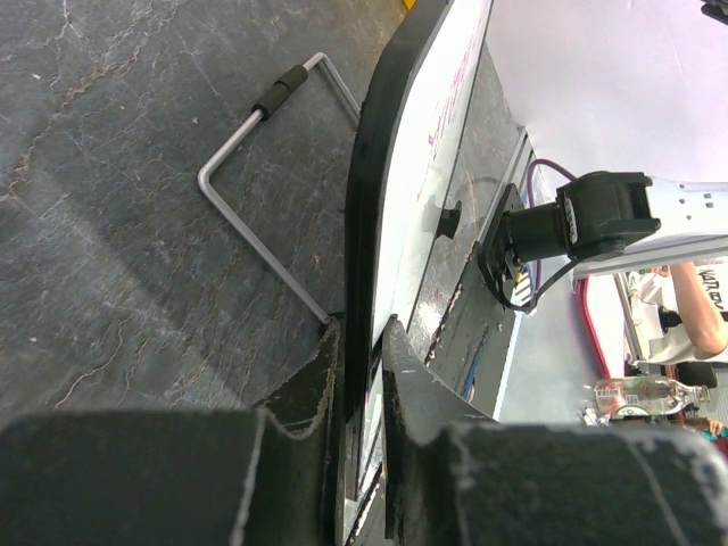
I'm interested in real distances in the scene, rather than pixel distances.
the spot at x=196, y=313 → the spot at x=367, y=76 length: 24 centimeters
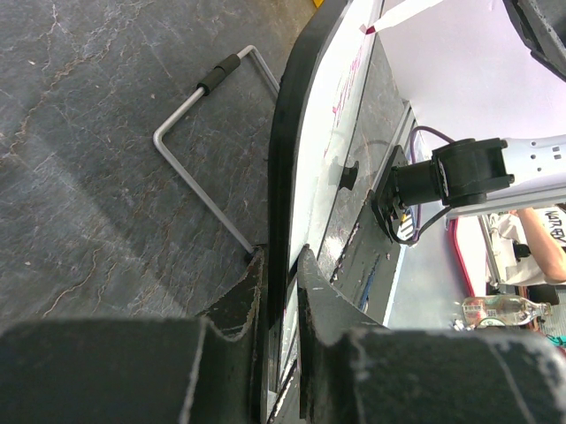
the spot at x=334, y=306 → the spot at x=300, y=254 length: 5 centimeters
